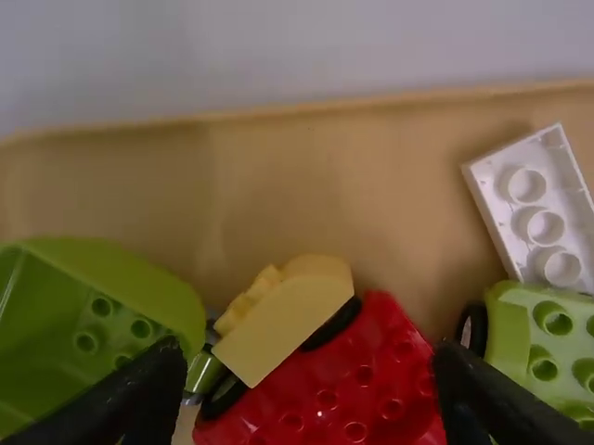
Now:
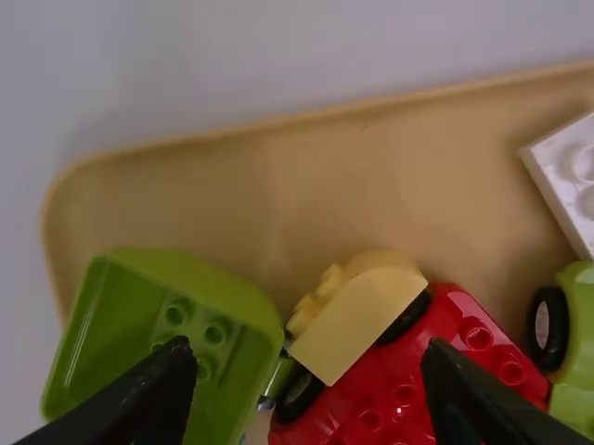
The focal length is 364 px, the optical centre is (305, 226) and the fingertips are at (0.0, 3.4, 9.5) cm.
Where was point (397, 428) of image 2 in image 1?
[319, 430]
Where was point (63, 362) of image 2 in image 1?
out of view
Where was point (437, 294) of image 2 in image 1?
[368, 302]
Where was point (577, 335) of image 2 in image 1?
[492, 353]
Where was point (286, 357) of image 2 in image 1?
[212, 355]
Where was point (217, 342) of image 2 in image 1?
[145, 335]
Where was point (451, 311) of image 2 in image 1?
[379, 321]
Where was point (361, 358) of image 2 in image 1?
[284, 362]
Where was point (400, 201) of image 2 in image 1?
[341, 206]
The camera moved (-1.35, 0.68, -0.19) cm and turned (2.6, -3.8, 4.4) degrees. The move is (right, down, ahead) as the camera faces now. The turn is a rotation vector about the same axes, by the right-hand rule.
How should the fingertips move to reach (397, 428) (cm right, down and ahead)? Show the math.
In image 1: (319, 430)
Lens distortion: small
Corrected for the turn = (319, 430) rotated by (-2.6, 3.8, -4.4) degrees = (361, 451)
Disparity in x = 361 - 397 = -36 px
Pixels from centre = 361 - 305 = 56 px
Depth = (focal length * move right - pixels from centre * move ahead) / disparity = (364 * (-1.35) - 56 * (-0.19)) / (-36) = (-491.4 - (-10.64)) / (-36) = -480.76 / (-36) = 13.4 cm
Right of the camera = (x - centre x) * depth / focal length = (397 - 305) * 13.4 / 364 = 3.4 cm
Down from the camera = (y - centre y) * depth / focal length = (428 - 226) * 13.4 / 364 = 7.4 cm
From the fingertips = (right, down, depth) - fingertips = (3.4, 7.4, 13.4) - (0.0, 3.4, 9.5) = (3.4, 4.0, 3.9) cm
Between the fingers? no
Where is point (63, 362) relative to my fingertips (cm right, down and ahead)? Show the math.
In image 1: out of view, so can't triangulate
Depth by eye ~ 11.7 cm
Right of the camera ~ -7.9 cm
Down from the camera ~ 4.5 cm
From the fingertips = (right, down, depth) - fingertips = (-7.9, 4.5, 11.7) - (0.0, 3.4, 9.5) = (-7.9, 1.1, 2.2) cm
Between the fingers? no
